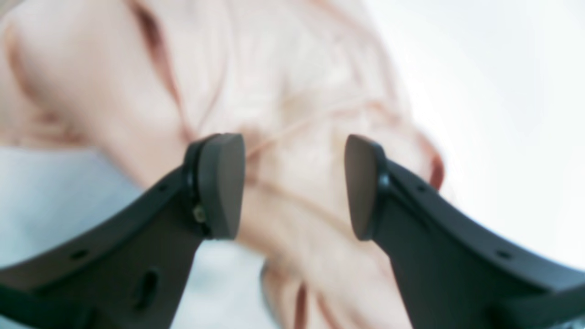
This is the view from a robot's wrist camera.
Distance of the surface at (522,169) from the lens?
A: 24.6 cm
B: 46.0 cm
=> A
How far from the camera would you say the surface at (2,224) is?
A: 17.9 cm
B: 32.7 cm
=> A
does the camera sit more than 10 cm from the surface at (573,57)
A: Yes
B: No
=> A
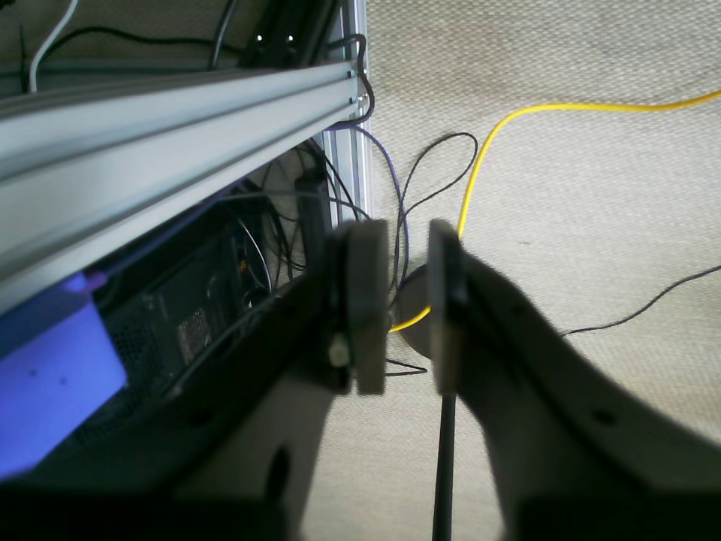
Distance of the surface at (461,161) from the lens?
A: 62.0 cm
B: 115.0 cm
=> A
How far from the camera would you say the surface at (248,313) is?
A: 161.3 cm
B: 73.8 cm
=> B
does the camera sit more than 20 cm from the surface at (324,286)
A: No
B: Yes
=> A
